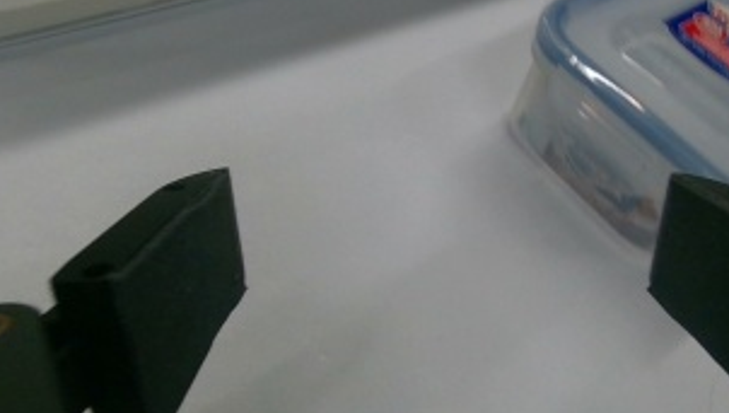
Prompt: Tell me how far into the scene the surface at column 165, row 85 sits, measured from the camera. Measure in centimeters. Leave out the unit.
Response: 19.2

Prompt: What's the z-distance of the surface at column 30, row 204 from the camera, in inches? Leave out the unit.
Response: 6.3

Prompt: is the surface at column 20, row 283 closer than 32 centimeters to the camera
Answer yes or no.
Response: yes

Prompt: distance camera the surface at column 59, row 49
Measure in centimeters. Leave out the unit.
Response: 19.5

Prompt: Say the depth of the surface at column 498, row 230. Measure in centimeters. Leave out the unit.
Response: 17.7

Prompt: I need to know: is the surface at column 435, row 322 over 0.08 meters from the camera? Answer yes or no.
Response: yes

